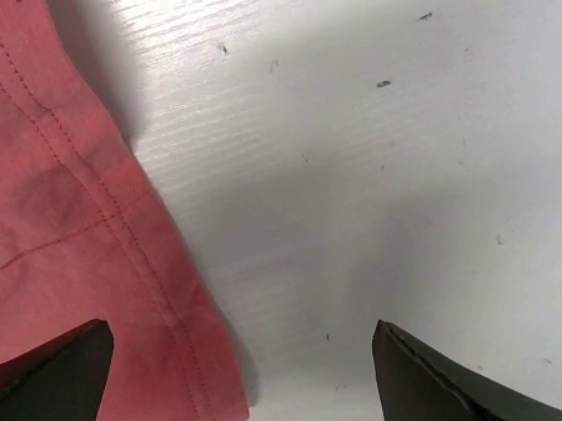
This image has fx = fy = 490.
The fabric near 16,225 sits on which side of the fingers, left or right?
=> left
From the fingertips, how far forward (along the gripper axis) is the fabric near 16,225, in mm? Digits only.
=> 39
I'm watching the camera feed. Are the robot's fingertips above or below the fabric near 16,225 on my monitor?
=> below
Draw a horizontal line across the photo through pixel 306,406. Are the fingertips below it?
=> no
